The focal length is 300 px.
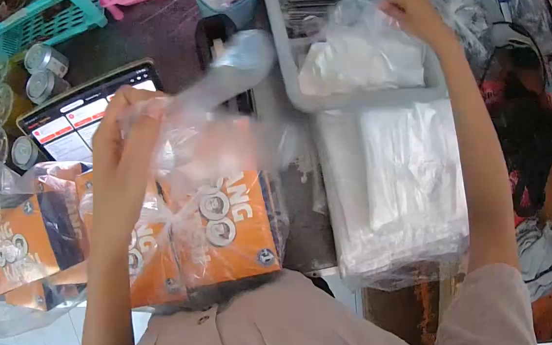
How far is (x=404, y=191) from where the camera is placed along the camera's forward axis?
498mm

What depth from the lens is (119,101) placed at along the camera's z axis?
18.8 cm

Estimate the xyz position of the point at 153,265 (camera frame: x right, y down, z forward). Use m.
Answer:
(-0.135, 0.103, 0.305)

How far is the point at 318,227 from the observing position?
0.51m

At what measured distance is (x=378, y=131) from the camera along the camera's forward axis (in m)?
0.47

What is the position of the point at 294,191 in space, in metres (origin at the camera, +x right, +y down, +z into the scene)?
(0.032, 0.033, 0.517)

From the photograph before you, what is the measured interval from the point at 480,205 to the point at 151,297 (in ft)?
1.28

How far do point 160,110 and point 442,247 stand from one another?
21.67 inches

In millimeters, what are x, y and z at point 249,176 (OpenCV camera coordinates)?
(-29, 4, 322)

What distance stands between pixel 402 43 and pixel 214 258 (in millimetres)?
405

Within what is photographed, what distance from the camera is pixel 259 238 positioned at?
1.053 ft

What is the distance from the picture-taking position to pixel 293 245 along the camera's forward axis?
0.51m

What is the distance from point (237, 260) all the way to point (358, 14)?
0.39 m

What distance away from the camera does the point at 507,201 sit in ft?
0.86

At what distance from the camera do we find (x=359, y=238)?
1.595 ft

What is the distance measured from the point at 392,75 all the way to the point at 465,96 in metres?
0.16

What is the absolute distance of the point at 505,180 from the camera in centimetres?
26.7
